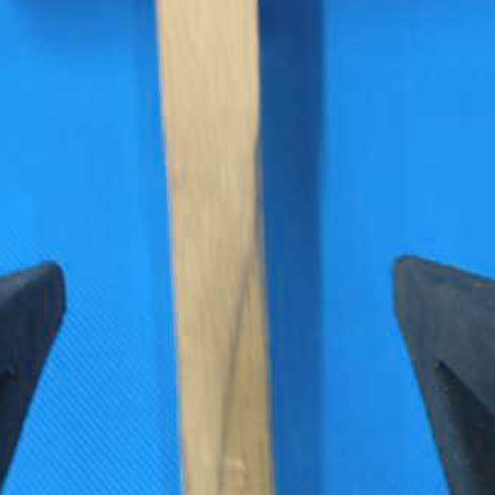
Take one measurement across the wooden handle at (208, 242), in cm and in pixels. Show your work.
Real size ≈ 1.9 cm
Edges: (172, 244), (261, 241)
Size in the image = √((261 - 172)² + (244 - 241)²) = 89 px
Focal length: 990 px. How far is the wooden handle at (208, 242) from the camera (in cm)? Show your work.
Depth = focal length × real size / size in the image = 990 × 1.9 / 89 = 21.1 cm
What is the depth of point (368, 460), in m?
0.224
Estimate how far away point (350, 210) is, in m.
0.236
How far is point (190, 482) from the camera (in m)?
0.208
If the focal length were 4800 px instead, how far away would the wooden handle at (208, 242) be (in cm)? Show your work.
Depth = focal length × real size / size in the image = 4800 × 1.9 / 89 = 102.5 cm
